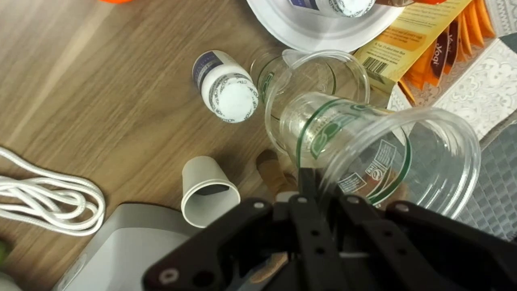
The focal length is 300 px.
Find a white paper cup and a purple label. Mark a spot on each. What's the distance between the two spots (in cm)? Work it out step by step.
White paper cup: at (203, 207), depth ≈ 33.2 cm
Purple label: at (209, 61), depth ≈ 26.6 cm
Offset in the image plane ≈ 14.6 cm
Depth offset = 33.2 - 26.6 = 6.6 cm
Distance = sqrt(offset in the image plane^2 + depth offset^2) = sqrt(14.6^2 + 6.6^2) = 16.0 cm
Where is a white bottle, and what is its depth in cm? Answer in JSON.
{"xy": [227, 88], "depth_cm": 23.2}
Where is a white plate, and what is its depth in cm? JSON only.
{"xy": [313, 32], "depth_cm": 30.7}
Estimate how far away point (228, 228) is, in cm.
10.6
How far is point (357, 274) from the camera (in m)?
0.088
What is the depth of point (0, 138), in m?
0.271
